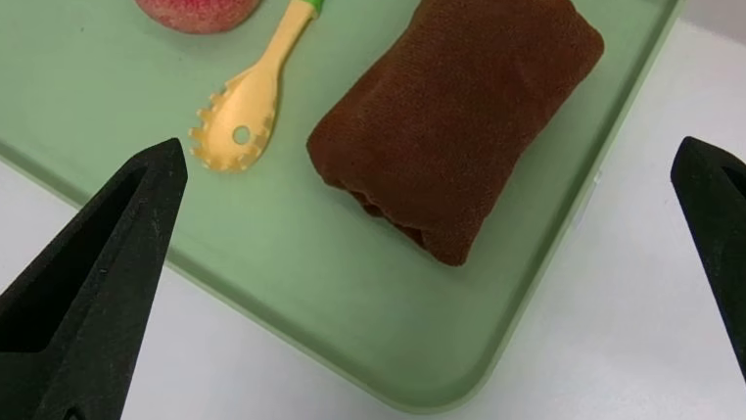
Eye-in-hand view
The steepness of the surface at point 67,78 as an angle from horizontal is 0°.
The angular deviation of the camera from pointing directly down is 15°.
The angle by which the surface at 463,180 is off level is 38°.
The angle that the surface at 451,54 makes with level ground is 5°.
